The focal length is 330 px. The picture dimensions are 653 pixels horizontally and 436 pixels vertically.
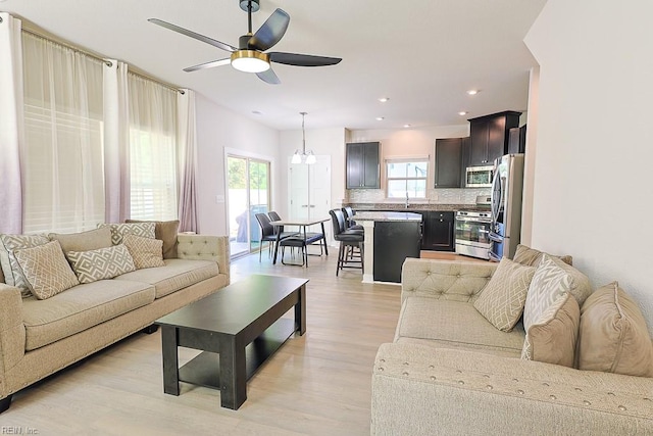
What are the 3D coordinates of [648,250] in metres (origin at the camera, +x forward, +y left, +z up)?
(1.27, -1.25, -0.13)

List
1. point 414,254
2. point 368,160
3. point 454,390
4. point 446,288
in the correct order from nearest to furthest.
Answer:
point 454,390 → point 446,288 → point 414,254 → point 368,160

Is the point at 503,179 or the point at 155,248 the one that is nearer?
the point at 155,248

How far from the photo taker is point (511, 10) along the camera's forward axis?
8.43 feet

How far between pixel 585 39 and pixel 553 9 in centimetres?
70

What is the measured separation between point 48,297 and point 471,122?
667cm

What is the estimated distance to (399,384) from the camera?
3.17 feet

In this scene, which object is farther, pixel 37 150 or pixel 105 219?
pixel 105 219

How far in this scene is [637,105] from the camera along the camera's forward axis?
136cm

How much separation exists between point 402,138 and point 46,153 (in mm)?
6175

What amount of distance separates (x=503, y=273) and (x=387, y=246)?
7.67 feet

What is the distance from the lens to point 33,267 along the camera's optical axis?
7.34 ft

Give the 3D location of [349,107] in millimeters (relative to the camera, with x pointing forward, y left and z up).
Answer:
(5461, -384, 1841)

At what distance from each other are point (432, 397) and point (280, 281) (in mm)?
2016

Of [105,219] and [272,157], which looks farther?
[272,157]

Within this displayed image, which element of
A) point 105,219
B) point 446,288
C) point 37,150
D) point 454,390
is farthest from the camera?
point 105,219

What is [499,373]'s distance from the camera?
97 cm

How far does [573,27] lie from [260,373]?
2969 millimetres

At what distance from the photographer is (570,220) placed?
6.48 ft

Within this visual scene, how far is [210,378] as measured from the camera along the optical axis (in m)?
2.02

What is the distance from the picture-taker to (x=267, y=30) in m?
2.15

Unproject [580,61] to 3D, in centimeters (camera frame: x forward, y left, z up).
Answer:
(192, -149, 92)

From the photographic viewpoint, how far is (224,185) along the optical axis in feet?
18.5
